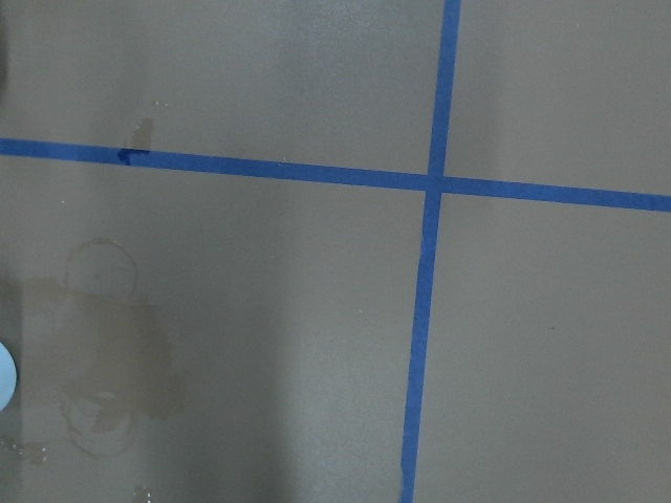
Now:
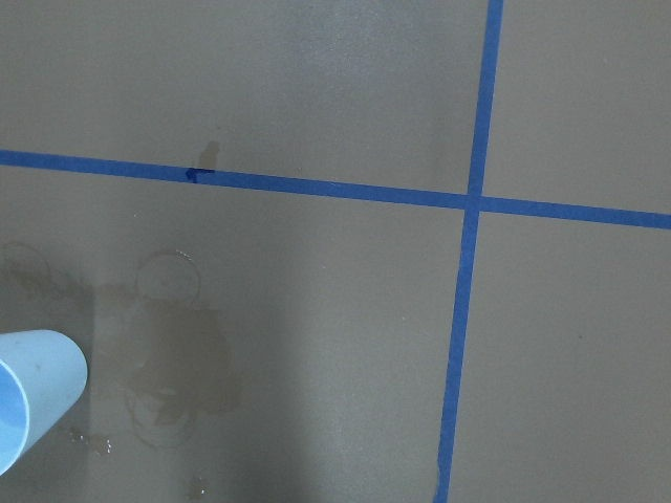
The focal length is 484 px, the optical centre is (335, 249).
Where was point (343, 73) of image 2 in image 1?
[289, 42]
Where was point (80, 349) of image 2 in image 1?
[7, 350]
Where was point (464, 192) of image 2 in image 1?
[425, 172]
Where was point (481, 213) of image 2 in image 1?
[444, 195]
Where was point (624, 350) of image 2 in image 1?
[600, 341]
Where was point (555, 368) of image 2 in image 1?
[526, 362]
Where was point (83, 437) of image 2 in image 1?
[16, 446]
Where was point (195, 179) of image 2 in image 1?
[128, 161]
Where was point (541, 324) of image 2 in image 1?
[510, 314]
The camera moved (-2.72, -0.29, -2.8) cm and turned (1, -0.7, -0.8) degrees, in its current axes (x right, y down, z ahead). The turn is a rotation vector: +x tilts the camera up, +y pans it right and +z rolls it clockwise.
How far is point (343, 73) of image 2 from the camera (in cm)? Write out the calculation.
Same point in image 1: (289, 42)
Lens distortion: small
Corrected for the turn = (289, 42) rotated by (-1, 0.7, 0.8) degrees = (298, 52)
Disparity in x = 298 - 343 = -45 px
Pixels from centre = 298 - 335 = -37 px
Depth = (focal length · move right - pixels from centre · move ahead) / disparity = (484 · (-2.72) - (-37) · (-2.8)) / (-45) = (-1316.48 - 103.6) / (-45) = -1420.08 / (-45) = 31.6 cm
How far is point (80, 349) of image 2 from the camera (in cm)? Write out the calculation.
Same point in image 1: (7, 350)
Lens distortion: small
Corrected for the turn = (7, 350) rotated by (-1, 0.7, 0.8) degrees = (13, 353)
Disparity in x = 13 - 80 = -67 px
Pixels from centre = 13 - 335 = -322 px
Depth = (focal length · move right - pixels from centre · move ahead) / disparity = (484 · (-2.72) - (-322) · (-2.8)) / (-67) = (-1316.48 - 901.6) / (-67) = -2218.08 / (-67) = 33.1 cm
